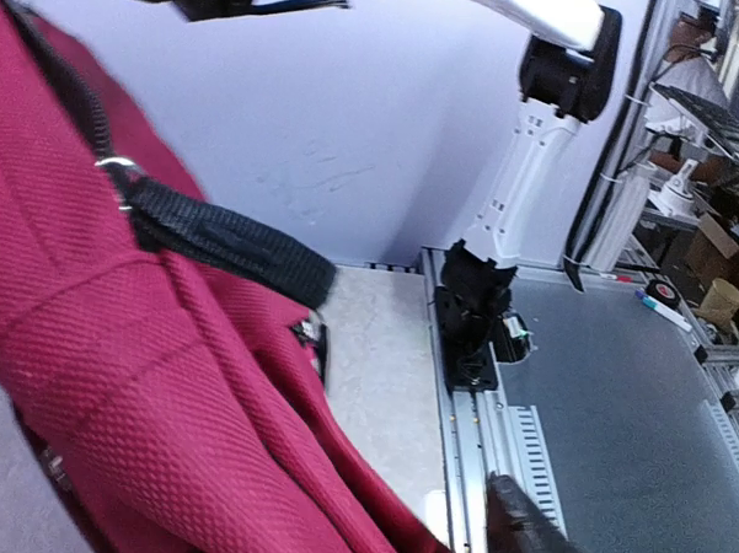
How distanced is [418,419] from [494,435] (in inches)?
3.71

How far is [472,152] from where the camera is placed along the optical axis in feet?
2.205

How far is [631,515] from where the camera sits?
392 millimetres

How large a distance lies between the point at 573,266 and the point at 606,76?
46.9 centimetres

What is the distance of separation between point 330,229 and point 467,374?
36.2 cm

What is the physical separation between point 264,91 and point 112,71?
26.9 centimetres

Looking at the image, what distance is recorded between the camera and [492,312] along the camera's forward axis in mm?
532

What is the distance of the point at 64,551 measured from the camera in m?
0.288

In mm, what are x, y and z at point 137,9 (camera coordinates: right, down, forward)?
(-359, -411, 514)

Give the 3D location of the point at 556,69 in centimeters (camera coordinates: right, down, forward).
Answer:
(18.4, -20.6, 36.9)

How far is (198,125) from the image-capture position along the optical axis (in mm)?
640

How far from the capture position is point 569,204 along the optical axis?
71.3 centimetres

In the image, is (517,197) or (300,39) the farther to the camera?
(300,39)

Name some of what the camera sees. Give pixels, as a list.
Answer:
- black strap [230,246]

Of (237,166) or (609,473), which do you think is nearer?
(609,473)

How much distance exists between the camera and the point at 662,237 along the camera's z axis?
1.426 meters

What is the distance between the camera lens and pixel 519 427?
49.0 centimetres

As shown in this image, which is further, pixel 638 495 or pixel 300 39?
pixel 300 39
